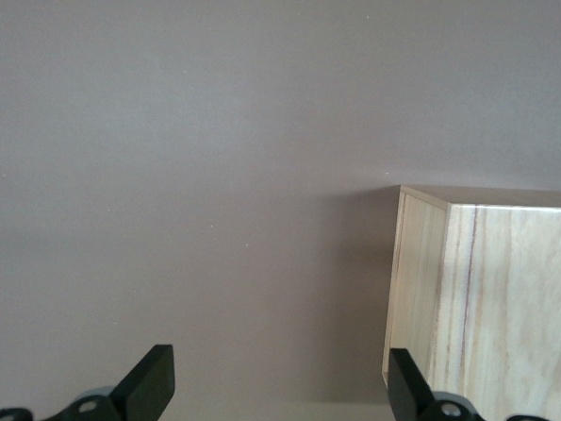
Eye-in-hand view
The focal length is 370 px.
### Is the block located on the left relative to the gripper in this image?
no

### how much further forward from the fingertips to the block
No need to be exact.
25 cm

